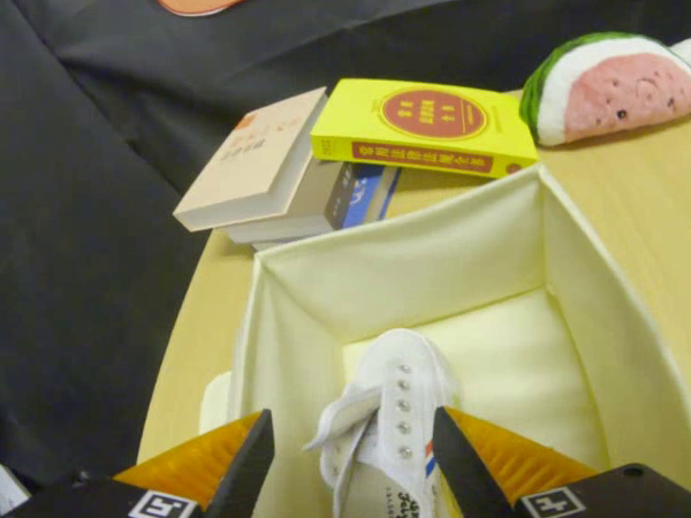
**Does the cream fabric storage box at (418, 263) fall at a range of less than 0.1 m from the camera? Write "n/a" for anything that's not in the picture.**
No.

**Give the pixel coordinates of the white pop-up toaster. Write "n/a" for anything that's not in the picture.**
n/a

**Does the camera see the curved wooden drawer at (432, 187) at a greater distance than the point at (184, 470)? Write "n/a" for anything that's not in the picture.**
n/a

